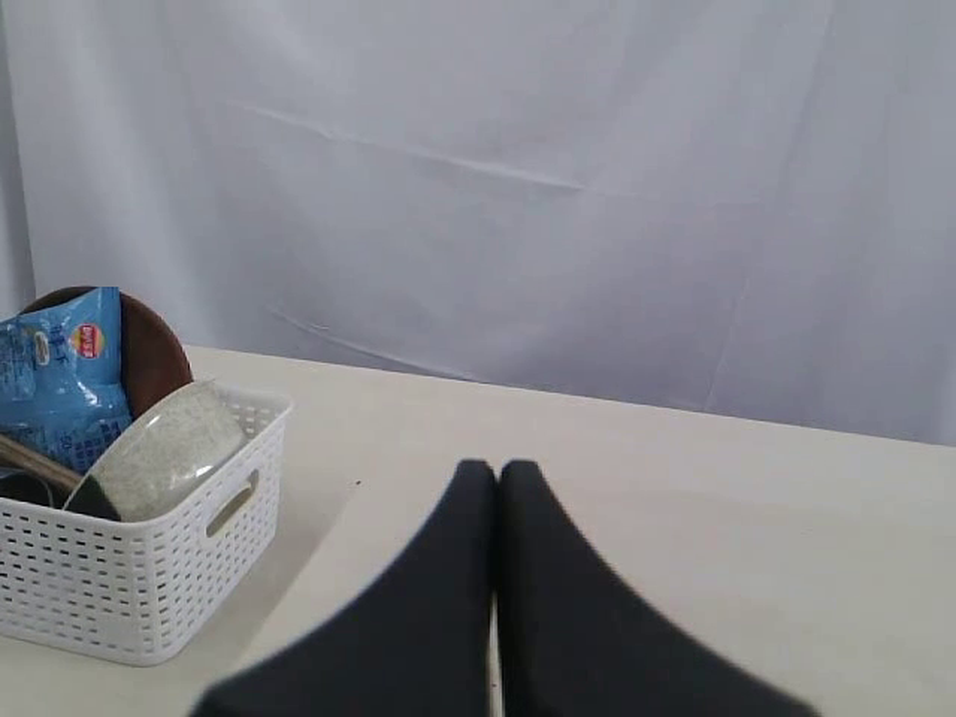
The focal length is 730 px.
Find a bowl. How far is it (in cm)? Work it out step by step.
Position in the image: (174, 447)
Opposite edges: (126, 431), (185, 496)
Size in pixels = √((185 − 126)² + (496 − 431)²) = 88 px
Real size ≈ 4.4 cm
Distance = focal length × real size / size in pixels = 730 × 4.4 / 88 = 36.5 cm
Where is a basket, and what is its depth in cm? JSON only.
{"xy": [124, 593], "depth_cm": 34.8}
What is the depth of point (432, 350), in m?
0.933
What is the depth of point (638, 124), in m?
0.775
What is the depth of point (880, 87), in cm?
71.2
